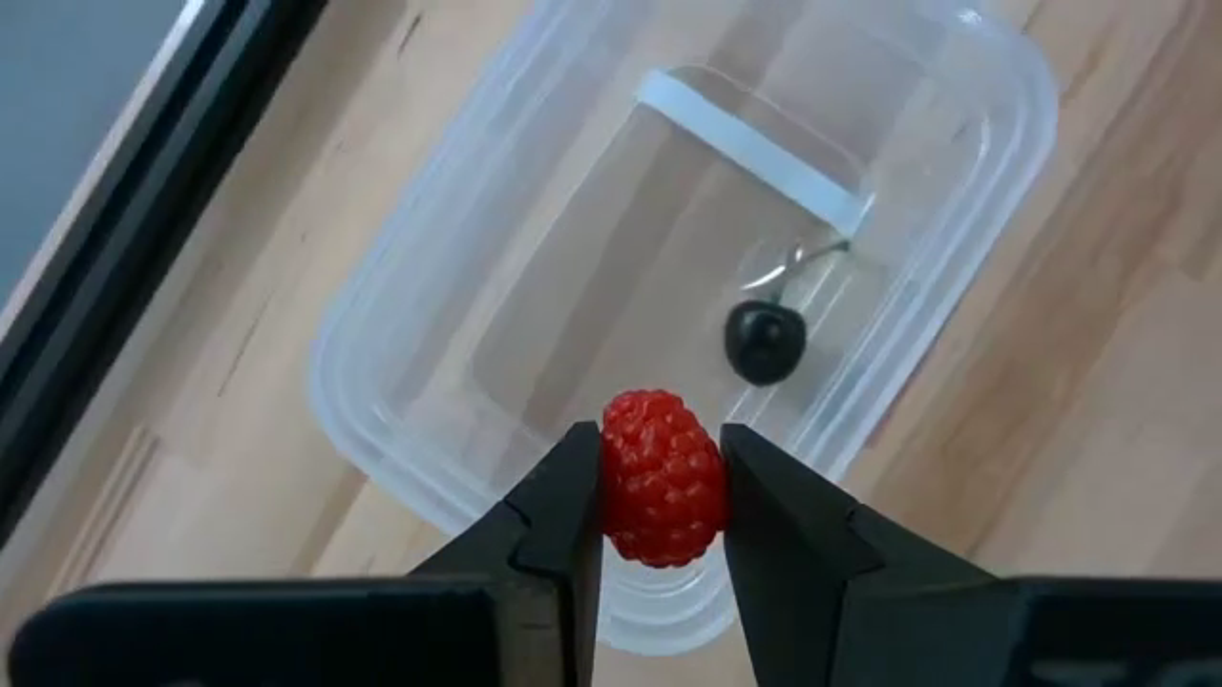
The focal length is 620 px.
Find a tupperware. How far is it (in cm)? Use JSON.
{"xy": [571, 287], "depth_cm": 20.0}
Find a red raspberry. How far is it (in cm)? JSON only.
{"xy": [665, 476], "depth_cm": 9.2}
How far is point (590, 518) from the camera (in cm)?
7.5
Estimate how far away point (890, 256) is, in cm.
19.6
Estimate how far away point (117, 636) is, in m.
0.035
